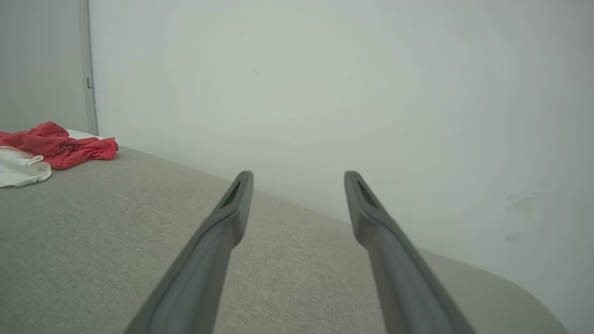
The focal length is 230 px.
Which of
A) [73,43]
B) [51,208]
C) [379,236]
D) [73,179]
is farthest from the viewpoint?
[73,43]

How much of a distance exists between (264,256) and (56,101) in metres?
0.925

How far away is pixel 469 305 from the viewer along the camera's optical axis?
1.050 ft

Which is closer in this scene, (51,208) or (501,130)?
(51,208)

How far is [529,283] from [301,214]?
634mm

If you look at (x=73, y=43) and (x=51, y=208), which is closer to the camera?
(x=51, y=208)

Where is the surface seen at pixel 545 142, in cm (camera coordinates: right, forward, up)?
(55.0, 46.4, 5.2)

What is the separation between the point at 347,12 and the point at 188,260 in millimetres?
619

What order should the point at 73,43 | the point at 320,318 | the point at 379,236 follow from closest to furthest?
the point at 379,236, the point at 320,318, the point at 73,43

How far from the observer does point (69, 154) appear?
0.443 m

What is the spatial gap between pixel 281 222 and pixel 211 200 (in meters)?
0.139

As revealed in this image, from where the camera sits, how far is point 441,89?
50.3 centimetres

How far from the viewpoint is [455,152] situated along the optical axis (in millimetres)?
526

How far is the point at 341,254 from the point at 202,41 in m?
0.671

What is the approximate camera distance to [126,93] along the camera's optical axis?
0.773m

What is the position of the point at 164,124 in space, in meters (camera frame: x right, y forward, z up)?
(-0.442, 0.759, 0.141)

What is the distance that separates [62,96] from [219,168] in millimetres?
595

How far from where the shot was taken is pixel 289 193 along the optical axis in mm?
681

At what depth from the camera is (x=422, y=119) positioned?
530mm

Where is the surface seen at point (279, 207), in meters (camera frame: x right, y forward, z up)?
(-0.032, 0.461, -0.084)

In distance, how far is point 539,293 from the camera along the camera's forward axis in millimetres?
542

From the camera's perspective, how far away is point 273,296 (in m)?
0.262

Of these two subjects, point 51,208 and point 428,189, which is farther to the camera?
point 428,189
